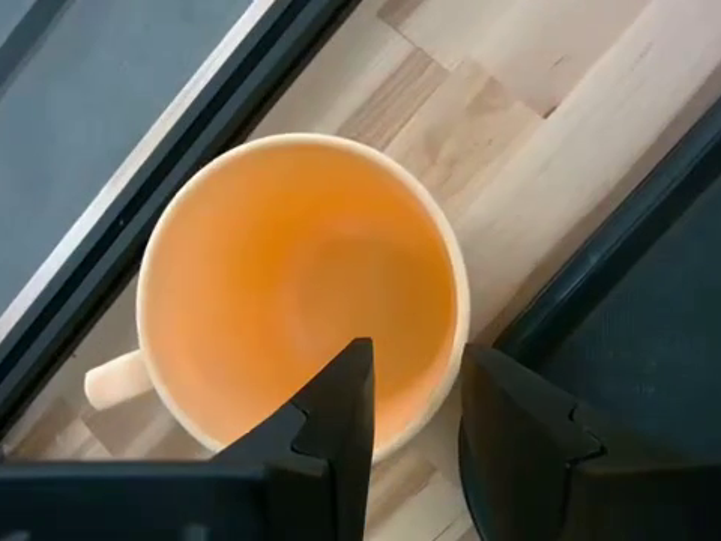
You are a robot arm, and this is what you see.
The Euclidean distance from the gripper fingertips to the orange cup at pixel (302, 293) is 91 millimeters.
